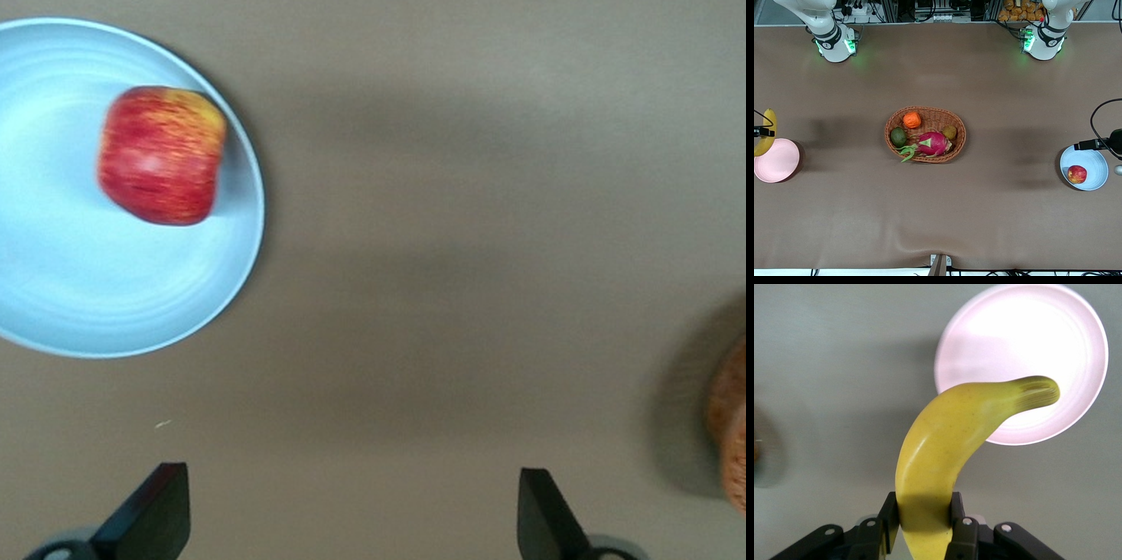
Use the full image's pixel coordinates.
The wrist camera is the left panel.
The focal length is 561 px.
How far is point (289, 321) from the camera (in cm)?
40.7
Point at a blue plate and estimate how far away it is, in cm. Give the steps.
Position in the image: (9, 267)
Endpoints: (94, 23), (94, 357)
Apparent size = 357 - 23 = 334 px
Real size ~ 19.9 cm
Distance from the camera = focal length * real size / apparent size = 561 * 19.9 / 334 = 33.4 cm
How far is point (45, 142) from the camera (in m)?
0.326
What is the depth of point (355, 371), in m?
0.435
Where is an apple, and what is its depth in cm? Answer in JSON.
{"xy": [162, 153], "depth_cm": 27.7}
